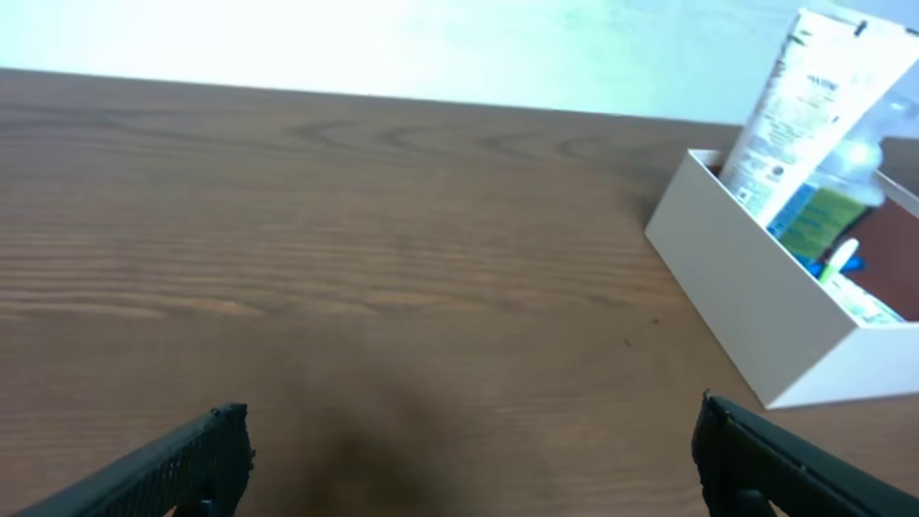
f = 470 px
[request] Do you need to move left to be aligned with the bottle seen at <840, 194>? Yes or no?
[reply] No.
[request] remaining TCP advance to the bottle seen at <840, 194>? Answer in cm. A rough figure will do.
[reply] The bottle seen at <840, 194> is 28 cm ahead.
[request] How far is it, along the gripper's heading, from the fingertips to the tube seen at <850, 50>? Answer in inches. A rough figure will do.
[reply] Something like 10 in.
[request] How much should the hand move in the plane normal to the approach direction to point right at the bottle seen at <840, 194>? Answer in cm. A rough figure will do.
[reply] It's 30 cm to the right and 4 cm down.
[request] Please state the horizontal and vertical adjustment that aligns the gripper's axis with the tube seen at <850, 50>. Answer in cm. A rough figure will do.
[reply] The sideways and vertical offset from the gripper's axis to the tube seen at <850, 50> is 25 cm to the right and 6 cm up.
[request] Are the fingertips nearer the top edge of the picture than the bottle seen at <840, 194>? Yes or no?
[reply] No.
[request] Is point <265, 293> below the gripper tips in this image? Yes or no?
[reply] No.
